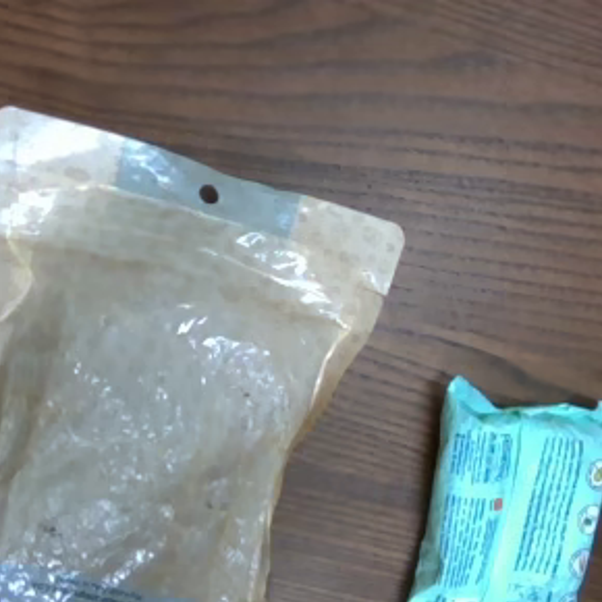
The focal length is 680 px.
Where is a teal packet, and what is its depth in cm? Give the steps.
Pixel: (526, 455)
Edges: (429, 520), (590, 549)
Size in pixels = sqrt((590 - 429)^2 + (549 - 520)^2) = 164 px
Actual size ≈ 7.1 cm
Distance = focal length * actual size / size in pixels = 680 * 7.1 / 164 = 29.4 cm
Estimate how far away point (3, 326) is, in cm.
24.5
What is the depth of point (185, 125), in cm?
27.5
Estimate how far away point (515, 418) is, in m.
0.274
